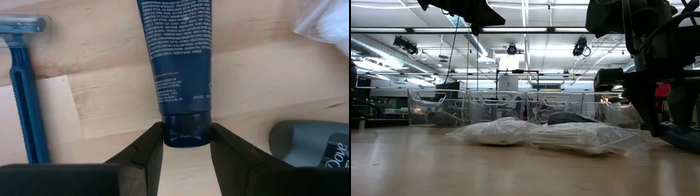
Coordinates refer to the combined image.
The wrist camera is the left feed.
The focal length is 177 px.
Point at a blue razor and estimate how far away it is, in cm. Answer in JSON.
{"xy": [24, 93], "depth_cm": 11.4}
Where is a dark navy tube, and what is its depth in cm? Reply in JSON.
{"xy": [177, 60], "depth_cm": 9.2}
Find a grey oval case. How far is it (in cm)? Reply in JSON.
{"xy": [311, 144], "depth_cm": 9.9}
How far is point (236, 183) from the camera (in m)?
0.07
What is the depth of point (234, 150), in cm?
7.0
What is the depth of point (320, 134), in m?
0.10
